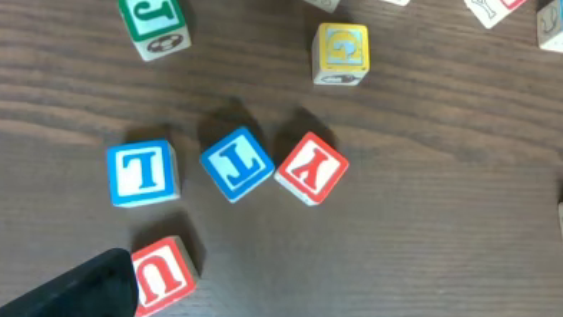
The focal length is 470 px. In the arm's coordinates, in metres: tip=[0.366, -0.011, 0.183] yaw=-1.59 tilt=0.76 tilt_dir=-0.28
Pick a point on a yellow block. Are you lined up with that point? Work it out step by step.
Yellow block: pixel (340, 38)
Going straight down, the gripper lands at: (271, 253)
Offset right in the image ≈ 0.032 m
Offset up in the image ≈ 0.126 m
Image right, in the arm's axes = (cos(yaw), sin(yaw)) = (cos(-1.59), sin(-1.59)) = (-0.019, -1.000)
Image up, in the arm's axes = (-sin(yaw), cos(yaw)) = (1.000, -0.019)
Move = offset right · image right + offset up · image up = 0.032 · (-0.019, -1.000) + 0.126 · (1.000, -0.019) = (0.125, -0.034) m
New position = tip + move = (0.366, -0.011) + (0.125, -0.034) = (0.491, -0.045) m
Distance to move = √(0.125² + (-0.034)²) = 0.130 m
Lined up (within 0.02 m)? 0.130 ≥ 0.02, so no
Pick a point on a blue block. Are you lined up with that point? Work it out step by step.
Blue block: pixel (238, 164)
Going straight down, the gripper lands at: (271, 253)
Offset right in the image ≈ -0.023 m
Offset up in the image ≈ 0.047 m
Image right, in the arm's axes = (cos(yaw), sin(yaw)) = (cos(-1.59), sin(-1.59)) = (-0.019, -1.000)
Image up, in the arm's axes = (-sin(yaw), cos(yaw)) = (1.000, -0.019)
Move = offset right · image right + offset up · image up = -0.023 · (-0.019, -1.000) + 0.047 · (1.000, -0.019) = (0.047, 0.022) m
New position = tip + move = (0.366, -0.011) + (0.047, 0.022) = (0.413, 0.011) m
Distance to move = √(0.047² + 0.022²) = 0.052 m
Lined up (within 0.02 m)? 0.052 ≥ 0.02, so no
